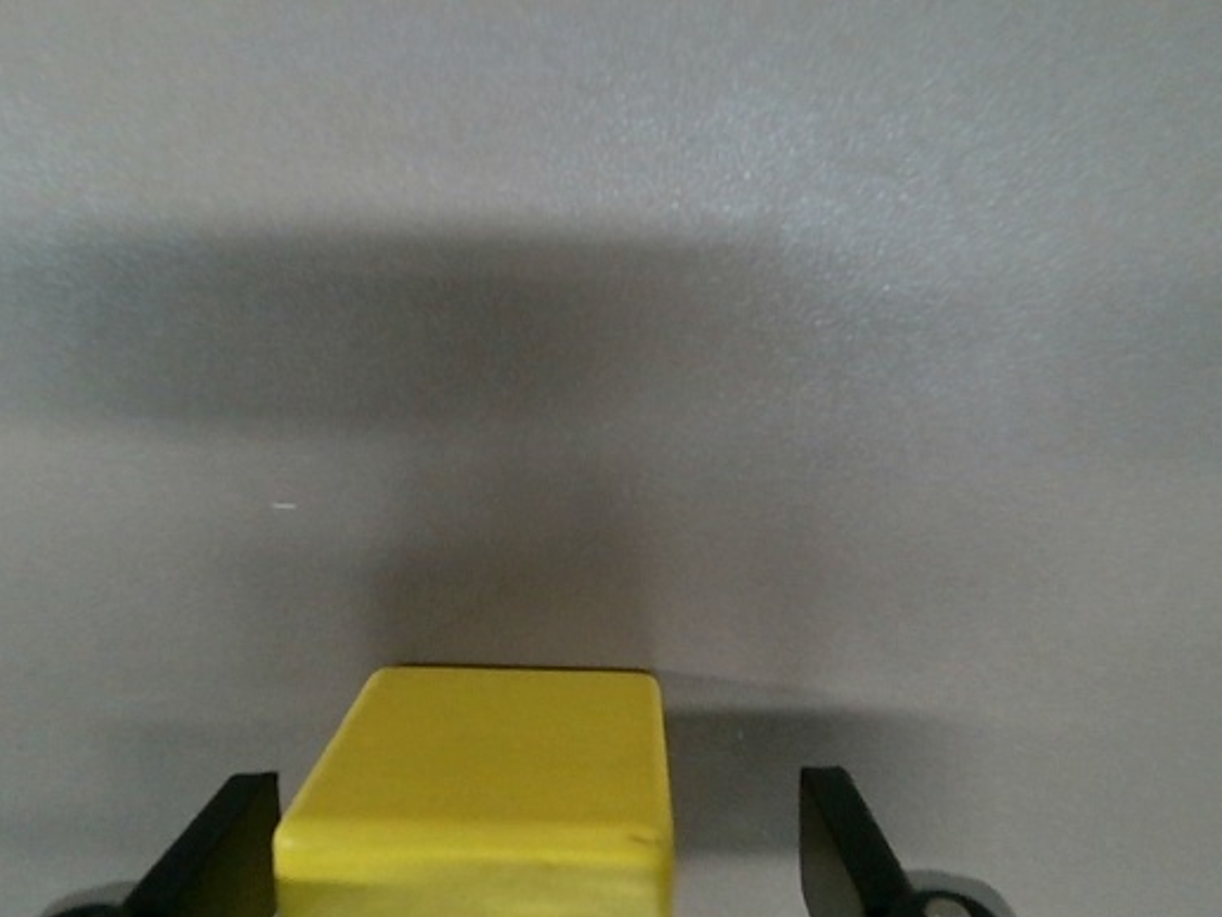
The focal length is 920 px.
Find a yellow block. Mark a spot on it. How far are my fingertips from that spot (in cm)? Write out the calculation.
Where the fingertips would meet: at (541, 790), depth: about 16.4 cm
Yellow block: at (478, 837), depth: about 11.1 cm
Forward = object depth - fingertip depth = 11.1 - 16.4 = -5.3 cm
Right of the fingertips: about -0.4 cm
Down from the fingertips: about -1.4 cm
Total distance = sqrt(forward^2 + right^2 + down^2) = sqrt((-5.3)^2 + (-0.4)^2 + (-1.4)^2) = 5.5 cm
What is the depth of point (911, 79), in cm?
13.6
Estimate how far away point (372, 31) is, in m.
0.14
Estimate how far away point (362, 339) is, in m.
0.14
